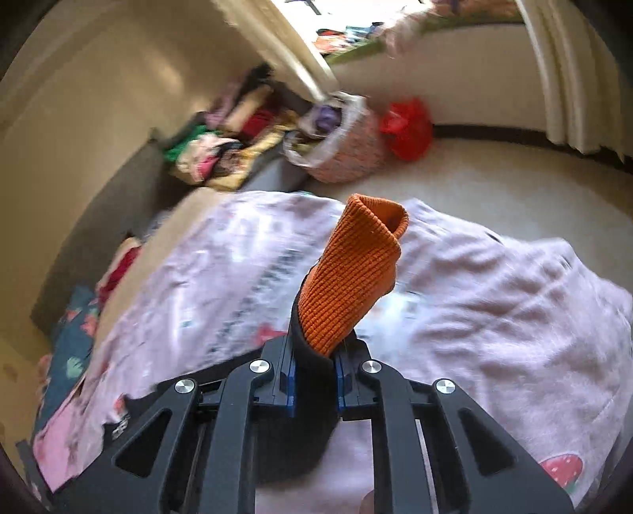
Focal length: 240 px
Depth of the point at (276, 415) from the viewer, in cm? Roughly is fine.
6 cm
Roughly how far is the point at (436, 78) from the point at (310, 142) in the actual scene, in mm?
789 mm
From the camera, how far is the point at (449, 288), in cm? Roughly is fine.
17 cm
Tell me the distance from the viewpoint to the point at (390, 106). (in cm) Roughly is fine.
117 cm
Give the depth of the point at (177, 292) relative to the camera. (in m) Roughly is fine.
0.45 m
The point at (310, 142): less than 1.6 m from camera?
yes
